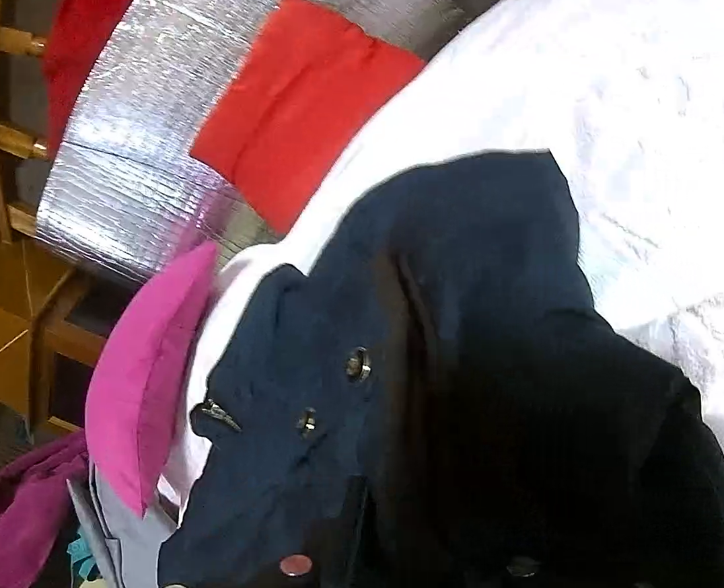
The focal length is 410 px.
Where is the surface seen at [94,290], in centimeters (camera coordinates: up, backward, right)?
(5.0, -93.1, -72.1)

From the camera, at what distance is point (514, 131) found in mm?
231

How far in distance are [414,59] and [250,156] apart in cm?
34.3

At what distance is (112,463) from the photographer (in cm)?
47.0

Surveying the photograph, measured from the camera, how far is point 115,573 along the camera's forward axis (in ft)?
1.75

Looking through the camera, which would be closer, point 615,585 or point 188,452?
point 615,585

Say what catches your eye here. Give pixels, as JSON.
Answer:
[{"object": "jacket", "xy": [462, 260]}]

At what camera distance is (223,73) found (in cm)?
74.8

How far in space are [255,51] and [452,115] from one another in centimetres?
57.7

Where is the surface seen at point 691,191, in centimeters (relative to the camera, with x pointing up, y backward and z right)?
(4.6, -11.1, 11.8)

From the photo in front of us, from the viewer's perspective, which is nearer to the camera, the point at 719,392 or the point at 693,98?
the point at 719,392

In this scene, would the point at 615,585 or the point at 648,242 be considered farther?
the point at 648,242

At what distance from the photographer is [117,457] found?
1.532 ft

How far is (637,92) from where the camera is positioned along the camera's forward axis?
0.514ft

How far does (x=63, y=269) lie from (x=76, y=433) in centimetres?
43.5

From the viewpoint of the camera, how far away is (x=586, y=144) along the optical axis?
0.562ft

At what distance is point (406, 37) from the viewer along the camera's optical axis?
2.404ft

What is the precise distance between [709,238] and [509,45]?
11.89 inches
